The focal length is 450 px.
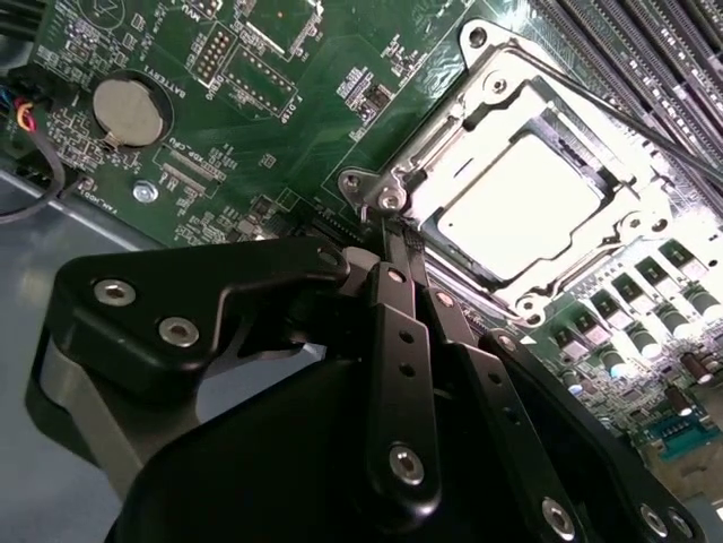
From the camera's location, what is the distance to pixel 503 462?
7.2 cm

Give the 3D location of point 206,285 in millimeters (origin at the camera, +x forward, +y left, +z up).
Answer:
(85, 29, -3)

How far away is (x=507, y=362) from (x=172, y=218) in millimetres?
119

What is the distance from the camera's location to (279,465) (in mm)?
65

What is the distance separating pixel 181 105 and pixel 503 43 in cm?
9.5

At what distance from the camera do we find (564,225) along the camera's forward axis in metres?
0.150

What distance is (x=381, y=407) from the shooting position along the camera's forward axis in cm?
7.2

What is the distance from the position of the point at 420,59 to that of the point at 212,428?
11.1cm

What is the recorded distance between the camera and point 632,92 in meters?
0.130

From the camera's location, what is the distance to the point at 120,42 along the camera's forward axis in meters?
0.125

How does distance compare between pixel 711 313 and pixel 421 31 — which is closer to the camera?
pixel 421 31

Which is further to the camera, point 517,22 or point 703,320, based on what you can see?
point 703,320

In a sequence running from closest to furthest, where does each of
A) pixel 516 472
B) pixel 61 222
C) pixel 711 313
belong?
pixel 516 472, pixel 61 222, pixel 711 313

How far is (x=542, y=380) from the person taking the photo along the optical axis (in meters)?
0.108

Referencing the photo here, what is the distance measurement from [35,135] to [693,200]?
8.11 inches

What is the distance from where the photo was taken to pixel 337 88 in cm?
13.2

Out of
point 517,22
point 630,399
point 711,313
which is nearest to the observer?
point 517,22

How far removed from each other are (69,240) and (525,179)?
0.150 meters

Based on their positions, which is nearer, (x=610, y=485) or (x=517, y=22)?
(x=610, y=485)

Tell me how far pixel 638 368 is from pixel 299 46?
7.56 inches

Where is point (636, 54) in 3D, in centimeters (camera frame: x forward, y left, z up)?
(12.4, -7.8, 6.0)

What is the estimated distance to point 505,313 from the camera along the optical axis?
0.579 feet

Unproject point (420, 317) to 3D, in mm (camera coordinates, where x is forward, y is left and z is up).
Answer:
(121, -16, -13)
